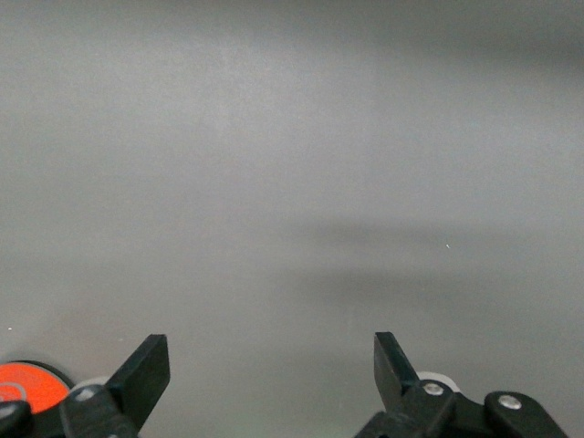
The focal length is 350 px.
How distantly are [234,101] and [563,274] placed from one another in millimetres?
567

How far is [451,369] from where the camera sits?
1.927 feet

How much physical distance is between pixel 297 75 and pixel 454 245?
1.131ft

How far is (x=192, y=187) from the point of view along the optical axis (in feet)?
1.747

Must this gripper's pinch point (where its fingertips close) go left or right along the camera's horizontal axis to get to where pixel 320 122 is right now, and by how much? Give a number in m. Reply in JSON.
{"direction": "right", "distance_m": 0.048}

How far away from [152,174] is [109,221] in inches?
4.06

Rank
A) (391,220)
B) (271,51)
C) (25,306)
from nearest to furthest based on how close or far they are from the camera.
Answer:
(271,51) → (391,220) → (25,306)

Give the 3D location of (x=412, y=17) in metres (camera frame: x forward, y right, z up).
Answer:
(0.476, 0.160, 0.279)

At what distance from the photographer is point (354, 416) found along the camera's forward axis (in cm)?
61.1

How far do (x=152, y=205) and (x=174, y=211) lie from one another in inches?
1.36

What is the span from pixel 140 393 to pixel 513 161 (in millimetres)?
561

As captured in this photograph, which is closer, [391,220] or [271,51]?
[271,51]

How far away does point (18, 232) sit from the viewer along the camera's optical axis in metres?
0.553

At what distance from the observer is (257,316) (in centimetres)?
57.5

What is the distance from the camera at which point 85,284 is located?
1.871 feet

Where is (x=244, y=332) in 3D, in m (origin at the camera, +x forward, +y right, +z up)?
(0.582, -0.084, -0.181)

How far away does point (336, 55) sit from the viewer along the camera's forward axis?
1.604 feet

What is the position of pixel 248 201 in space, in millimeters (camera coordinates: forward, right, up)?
(535, -70, 33)

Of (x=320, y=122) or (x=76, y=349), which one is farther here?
(x=76, y=349)

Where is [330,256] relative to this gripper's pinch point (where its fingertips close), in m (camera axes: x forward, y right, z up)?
(0.386, 0.066, 0.010)

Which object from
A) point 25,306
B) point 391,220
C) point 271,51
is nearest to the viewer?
point 271,51

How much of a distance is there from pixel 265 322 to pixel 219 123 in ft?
1.047

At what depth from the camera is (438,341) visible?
0.577 meters

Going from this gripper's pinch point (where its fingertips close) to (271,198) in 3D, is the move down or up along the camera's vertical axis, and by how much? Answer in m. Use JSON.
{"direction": "up", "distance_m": 0.099}

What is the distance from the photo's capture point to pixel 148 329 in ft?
1.920

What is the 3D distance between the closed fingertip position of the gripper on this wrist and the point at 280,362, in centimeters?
46.2

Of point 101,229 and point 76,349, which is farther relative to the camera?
point 76,349
